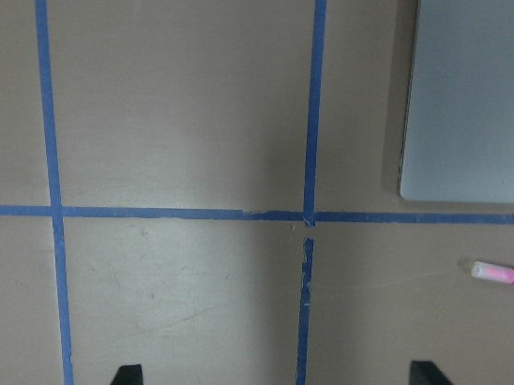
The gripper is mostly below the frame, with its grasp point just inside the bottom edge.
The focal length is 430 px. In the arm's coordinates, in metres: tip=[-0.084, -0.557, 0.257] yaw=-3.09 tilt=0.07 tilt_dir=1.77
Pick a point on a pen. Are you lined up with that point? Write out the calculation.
Pen: pixel (486, 271)
Spot straight below the gripper: (251, 227)
Offset right in the image ≈ 0.227 m
Offset up in the image ≈ -0.049 m
Image right, in the arm's axes = (cos(yaw), sin(yaw)) = (cos(-3.09), sin(-3.09)) = (-0.999, -0.052)
Image up, in the arm's axes = (-sin(yaw), cos(yaw)) = (0.052, -0.999)
Move = offset right × image right + offset up × image up = 0.227 × (-0.999, -0.052) + (-0.049) × (0.052, -0.999) = (-0.229, 0.037) m
Goal = tip + move = (-0.084, -0.557) + (-0.229, 0.037) = (-0.313, -0.520) m
Distance to move = √((-0.229)² + 0.037²) = 0.232 m
Lined up (within 0.02 m)? 0.232 ≥ 0.02, so no
